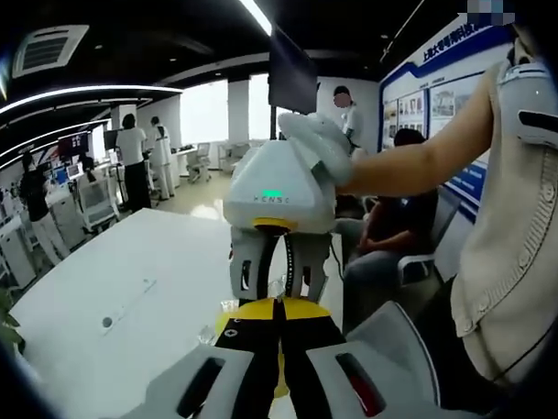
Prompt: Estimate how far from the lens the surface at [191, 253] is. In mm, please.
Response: 676 millimetres.

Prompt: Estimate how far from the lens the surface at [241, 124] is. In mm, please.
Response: 4636 millimetres.

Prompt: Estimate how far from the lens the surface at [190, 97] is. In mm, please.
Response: 4574 millimetres.

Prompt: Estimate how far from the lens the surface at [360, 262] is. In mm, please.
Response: 962 millimetres.

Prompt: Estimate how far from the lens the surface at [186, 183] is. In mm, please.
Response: 4292 millimetres.

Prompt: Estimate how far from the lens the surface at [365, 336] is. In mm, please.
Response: 305 millimetres.

